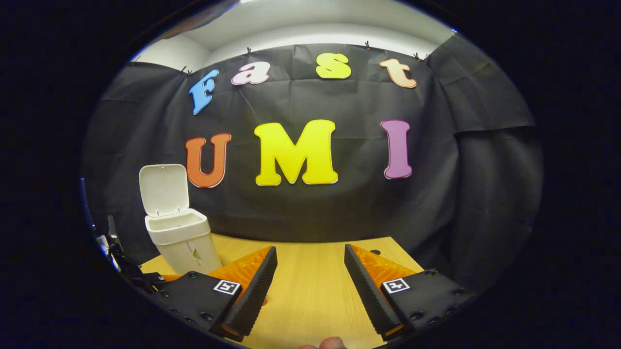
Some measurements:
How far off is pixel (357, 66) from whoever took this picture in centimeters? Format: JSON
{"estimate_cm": 61.3}

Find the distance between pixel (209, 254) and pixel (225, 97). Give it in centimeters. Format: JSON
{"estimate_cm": 81.4}

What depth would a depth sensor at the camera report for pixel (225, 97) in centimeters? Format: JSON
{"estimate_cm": 62.1}

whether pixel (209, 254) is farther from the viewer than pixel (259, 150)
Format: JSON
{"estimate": false}

